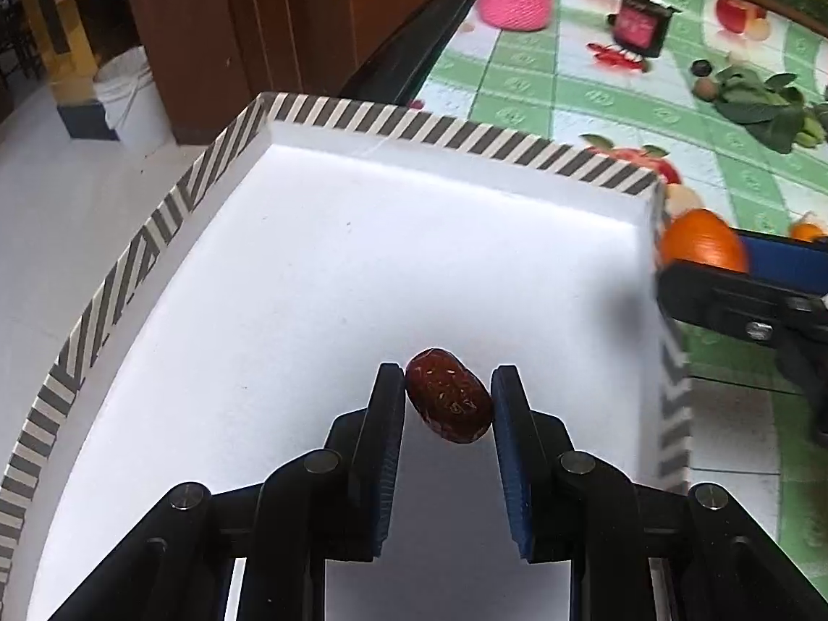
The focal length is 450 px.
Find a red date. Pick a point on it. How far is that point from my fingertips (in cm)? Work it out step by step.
Where the fingertips would meet: at (445, 391), depth ≈ 13.1 cm
Red date: at (450, 406), depth ≈ 11.2 cm
Ahead = object depth − fingertip depth = 11.2 − 13.1 = -1.9 cm
Right of the fingertips ≈ 0.1 cm
Down from the fingertips ≈ -0.1 cm
Straight-line distance = √(ahead² + right² + down²) = √((-1.9)² + 0.1² + (-0.1)²) = 1.9 cm
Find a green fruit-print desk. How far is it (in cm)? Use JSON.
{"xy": [603, 102], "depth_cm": 32.6}
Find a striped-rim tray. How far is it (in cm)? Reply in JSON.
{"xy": [451, 136], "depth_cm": 22.1}
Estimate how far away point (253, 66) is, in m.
1.214
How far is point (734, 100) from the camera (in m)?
0.333
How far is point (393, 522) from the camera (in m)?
0.136
